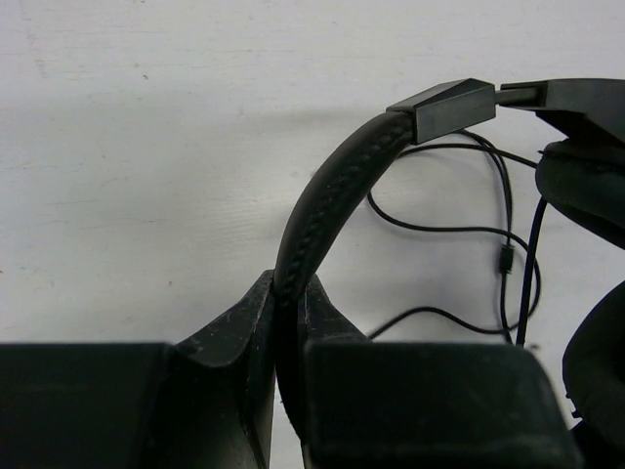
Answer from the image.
Compared with the spot at pixel (43, 327), is the earcup at (586, 186) farther from the camera? Write 1 for yes and 0 for no.

0

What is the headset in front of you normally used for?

It is worn on the head to listen to audio.

What's the depth of the spot at pixel (362, 102) in this frame? [centimeters]

Roughly 26.4 centimetres.

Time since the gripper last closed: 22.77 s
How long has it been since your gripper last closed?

It has been 22.77 s since the gripper last closed.

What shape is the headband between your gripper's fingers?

The headband is curved like an arc.

Quick one: depth of the padded headband at (327, 196)? [centimeters]

11.1 centimetres.

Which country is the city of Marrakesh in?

Marrakesh is in Morocco.

How far would I have to move to get from the spot at pixel (281, 270) to the earcup at (586, 186) in a straight line? [centimeters]

Looks like 10.0 centimetres.

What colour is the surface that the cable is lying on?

The surface is white.

